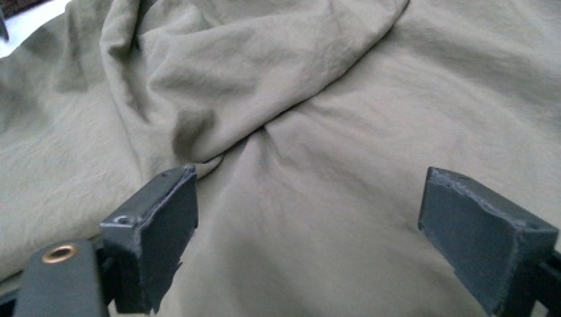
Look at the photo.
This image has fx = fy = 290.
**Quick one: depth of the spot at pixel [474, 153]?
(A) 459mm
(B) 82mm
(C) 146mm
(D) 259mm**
(C)

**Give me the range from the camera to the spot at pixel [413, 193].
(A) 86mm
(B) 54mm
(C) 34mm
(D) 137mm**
(D)

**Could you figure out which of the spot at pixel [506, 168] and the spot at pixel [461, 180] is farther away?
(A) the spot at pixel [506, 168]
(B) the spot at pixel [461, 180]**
(A)

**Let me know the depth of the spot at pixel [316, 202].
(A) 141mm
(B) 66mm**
(A)

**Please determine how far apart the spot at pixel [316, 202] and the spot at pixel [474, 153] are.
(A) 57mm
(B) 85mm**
(B)

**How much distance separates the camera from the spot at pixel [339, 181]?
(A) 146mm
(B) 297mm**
(A)

